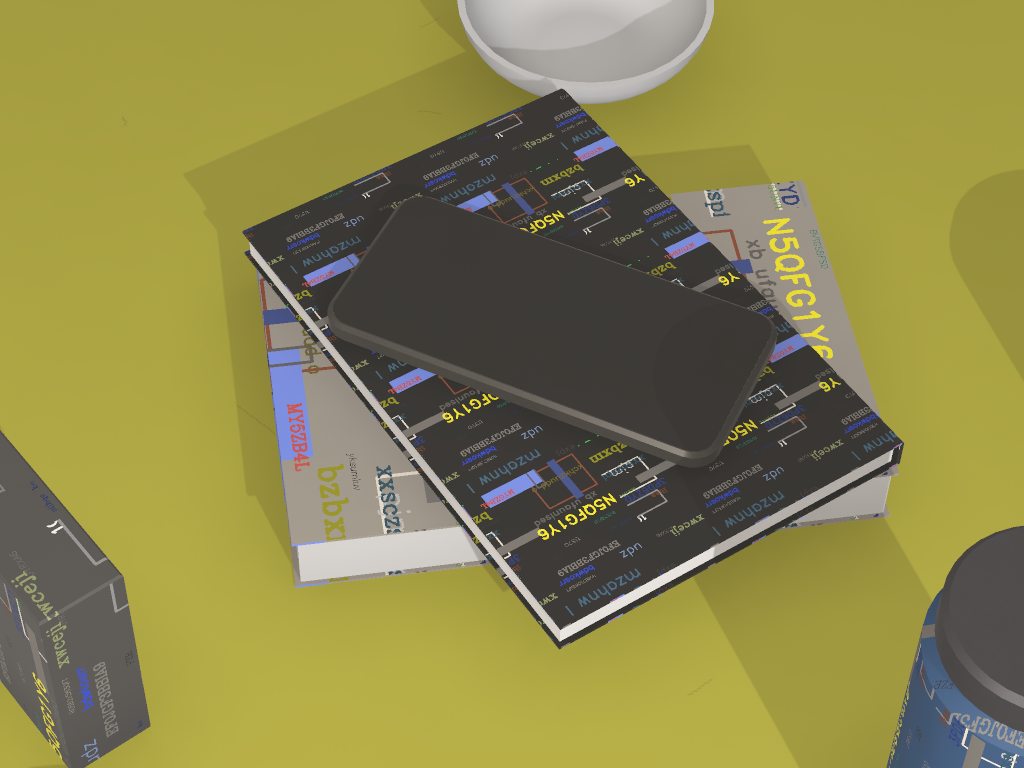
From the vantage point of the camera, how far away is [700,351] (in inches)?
33.65

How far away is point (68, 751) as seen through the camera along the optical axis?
78.3 centimetres

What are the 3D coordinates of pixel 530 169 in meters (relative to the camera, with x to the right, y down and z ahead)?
(0.007, -0.081, 0.922)

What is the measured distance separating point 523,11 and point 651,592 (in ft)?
1.027

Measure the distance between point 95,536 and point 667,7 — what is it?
340 millimetres

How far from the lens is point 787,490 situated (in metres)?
0.827

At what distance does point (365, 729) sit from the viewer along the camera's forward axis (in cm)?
80.8

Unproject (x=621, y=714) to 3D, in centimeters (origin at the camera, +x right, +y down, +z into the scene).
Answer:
(3.6, 11.0, 81.3)

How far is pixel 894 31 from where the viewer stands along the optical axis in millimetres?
1030

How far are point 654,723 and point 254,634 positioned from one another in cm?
13.9

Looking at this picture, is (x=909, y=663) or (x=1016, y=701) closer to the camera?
(x=1016, y=701)

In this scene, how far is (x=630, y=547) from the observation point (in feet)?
2.659

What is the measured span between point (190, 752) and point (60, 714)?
5.3cm

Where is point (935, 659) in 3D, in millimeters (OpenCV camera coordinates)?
(117, 76, 678)

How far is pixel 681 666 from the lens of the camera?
825 mm

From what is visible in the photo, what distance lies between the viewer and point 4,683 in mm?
813

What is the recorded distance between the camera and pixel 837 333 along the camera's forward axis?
0.888m

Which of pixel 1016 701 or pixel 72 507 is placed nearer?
pixel 1016 701

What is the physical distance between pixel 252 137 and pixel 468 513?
0.774ft

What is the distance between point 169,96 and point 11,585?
1.037 ft
